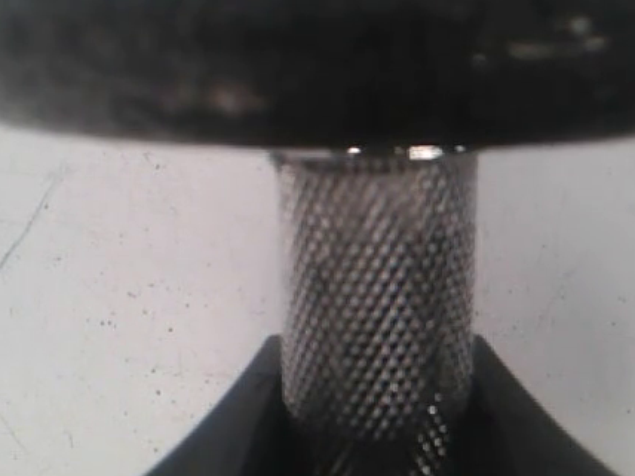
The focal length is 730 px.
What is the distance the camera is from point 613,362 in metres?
0.165

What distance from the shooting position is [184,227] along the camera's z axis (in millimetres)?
188

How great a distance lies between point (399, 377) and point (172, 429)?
11.4cm

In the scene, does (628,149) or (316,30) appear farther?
(628,149)

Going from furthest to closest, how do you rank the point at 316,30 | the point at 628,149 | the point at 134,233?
the point at 134,233 → the point at 628,149 → the point at 316,30

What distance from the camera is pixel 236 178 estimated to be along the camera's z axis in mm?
185

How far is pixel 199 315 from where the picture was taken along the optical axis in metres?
0.187

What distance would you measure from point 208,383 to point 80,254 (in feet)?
0.157

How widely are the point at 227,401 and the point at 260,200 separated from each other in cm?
9.3

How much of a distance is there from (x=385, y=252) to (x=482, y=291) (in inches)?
3.65

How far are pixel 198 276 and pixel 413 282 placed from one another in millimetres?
108

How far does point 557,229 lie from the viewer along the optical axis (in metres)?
0.169

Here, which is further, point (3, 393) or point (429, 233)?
point (3, 393)

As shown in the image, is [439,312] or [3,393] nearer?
[439,312]

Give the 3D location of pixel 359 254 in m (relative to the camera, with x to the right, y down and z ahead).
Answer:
(0.005, 0.002, 0.087)

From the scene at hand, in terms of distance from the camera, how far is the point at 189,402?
18.8 cm

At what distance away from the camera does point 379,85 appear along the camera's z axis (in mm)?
78

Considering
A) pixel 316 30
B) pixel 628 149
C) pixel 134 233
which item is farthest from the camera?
pixel 134 233

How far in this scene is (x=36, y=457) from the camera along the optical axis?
0.198 m

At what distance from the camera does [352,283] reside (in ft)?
0.286

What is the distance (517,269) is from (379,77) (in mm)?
104

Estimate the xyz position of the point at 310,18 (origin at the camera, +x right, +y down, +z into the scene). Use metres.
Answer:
(-0.001, -0.024, 0.077)

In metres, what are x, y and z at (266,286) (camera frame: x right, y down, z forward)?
(-0.013, 0.012, 0.182)
